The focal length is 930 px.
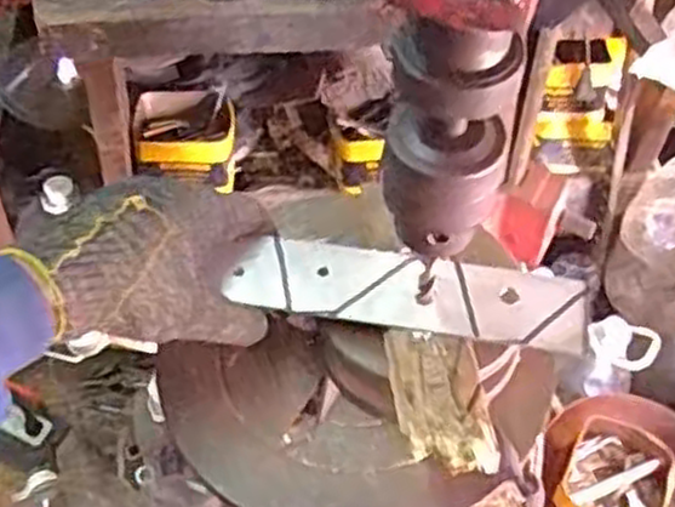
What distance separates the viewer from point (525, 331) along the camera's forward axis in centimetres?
51.5

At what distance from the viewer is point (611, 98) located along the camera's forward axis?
1167mm

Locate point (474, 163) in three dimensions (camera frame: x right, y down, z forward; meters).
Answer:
(0.060, -0.040, 0.409)

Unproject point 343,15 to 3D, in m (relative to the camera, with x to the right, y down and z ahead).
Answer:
(0.006, -0.238, 0.933)

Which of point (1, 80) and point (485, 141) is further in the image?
point (1, 80)

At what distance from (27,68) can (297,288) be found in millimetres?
898

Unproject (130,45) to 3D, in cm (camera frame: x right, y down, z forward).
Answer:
(-21.0, -21.1, 95.6)

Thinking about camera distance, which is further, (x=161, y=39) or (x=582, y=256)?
(x=582, y=256)

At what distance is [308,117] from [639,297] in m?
0.533

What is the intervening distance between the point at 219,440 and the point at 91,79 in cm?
60.1

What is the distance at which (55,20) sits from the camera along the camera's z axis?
913 mm

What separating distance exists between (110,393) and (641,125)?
2.780ft

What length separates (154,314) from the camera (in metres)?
0.486

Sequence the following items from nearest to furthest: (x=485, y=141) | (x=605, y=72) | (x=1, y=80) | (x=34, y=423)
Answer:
(x=485, y=141) → (x=605, y=72) → (x=1, y=80) → (x=34, y=423)

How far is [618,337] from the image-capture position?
3.902 feet

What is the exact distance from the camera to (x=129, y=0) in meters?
0.941

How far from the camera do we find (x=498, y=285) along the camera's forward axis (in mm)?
527

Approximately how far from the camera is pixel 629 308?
1.320 metres

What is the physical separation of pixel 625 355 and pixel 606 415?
15.9 centimetres

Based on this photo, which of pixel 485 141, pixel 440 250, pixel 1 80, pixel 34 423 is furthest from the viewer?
pixel 34 423

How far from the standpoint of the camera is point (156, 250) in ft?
1.609

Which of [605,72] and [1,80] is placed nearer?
[605,72]

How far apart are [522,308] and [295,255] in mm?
135
